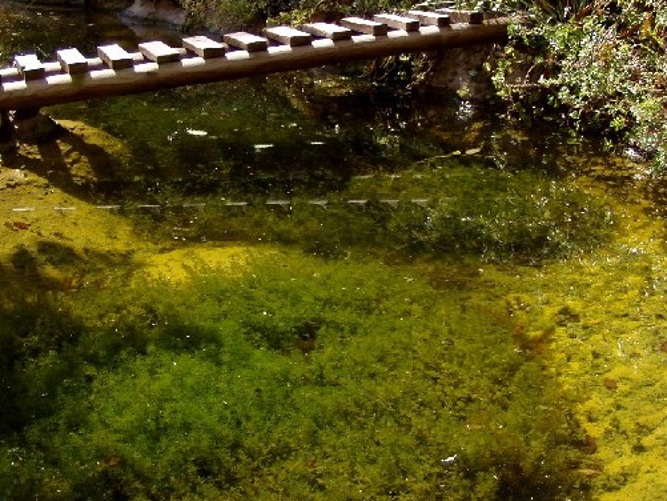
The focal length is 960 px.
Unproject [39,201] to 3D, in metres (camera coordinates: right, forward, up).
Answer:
(-1.46, 4.83, 0.24)

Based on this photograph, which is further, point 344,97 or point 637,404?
point 344,97

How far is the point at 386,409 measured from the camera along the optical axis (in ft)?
10.7

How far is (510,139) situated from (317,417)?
3.14m

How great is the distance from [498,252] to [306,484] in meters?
1.84

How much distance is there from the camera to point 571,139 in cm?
579

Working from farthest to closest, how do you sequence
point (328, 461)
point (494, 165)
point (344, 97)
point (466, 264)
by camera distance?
point (344, 97)
point (494, 165)
point (466, 264)
point (328, 461)

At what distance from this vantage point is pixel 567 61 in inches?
214

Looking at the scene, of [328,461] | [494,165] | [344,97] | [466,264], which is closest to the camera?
[328,461]

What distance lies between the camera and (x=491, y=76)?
6357mm

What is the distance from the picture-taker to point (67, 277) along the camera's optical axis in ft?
13.5

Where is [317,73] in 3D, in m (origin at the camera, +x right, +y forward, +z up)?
(-0.12, 7.21, 1.32)

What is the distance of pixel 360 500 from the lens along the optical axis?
284 centimetres

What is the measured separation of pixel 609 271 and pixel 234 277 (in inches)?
64.0

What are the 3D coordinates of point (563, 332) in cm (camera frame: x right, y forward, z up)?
(89, 371, -32)

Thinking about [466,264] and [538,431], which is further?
[466,264]

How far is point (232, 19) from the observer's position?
7.85 meters

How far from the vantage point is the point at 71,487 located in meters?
2.89

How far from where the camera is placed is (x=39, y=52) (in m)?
7.23

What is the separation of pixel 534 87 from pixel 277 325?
3192 millimetres

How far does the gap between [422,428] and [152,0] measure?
644 cm

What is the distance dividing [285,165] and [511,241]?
1492 millimetres

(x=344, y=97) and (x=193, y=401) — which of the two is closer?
(x=193, y=401)
